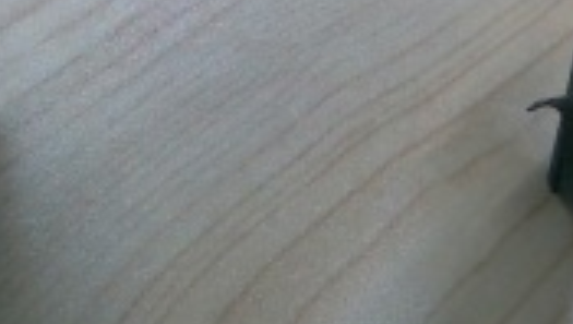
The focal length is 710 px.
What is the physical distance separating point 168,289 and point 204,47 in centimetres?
3.7

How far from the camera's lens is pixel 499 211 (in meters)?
0.107

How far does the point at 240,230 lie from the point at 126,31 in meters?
0.036

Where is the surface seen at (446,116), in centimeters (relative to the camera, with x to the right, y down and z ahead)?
(2.4, -0.7, 11.1)

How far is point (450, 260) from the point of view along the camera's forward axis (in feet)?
0.343

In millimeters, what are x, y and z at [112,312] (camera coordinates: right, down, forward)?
(-24, 20, 97)

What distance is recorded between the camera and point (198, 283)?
0.099 meters

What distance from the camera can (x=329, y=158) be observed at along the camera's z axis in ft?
0.349

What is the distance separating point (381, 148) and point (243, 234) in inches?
0.95

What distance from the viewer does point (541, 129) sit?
112 millimetres

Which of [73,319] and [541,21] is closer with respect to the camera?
[73,319]

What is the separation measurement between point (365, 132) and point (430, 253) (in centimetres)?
1.9

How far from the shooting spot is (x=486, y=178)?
10.9 centimetres

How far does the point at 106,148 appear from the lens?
103 mm

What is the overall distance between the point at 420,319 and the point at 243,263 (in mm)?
25

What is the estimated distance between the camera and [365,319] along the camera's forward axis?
10.1cm

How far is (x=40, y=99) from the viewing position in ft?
0.339

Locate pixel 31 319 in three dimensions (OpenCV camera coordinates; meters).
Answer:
(-0.034, 0.021, 0.095)
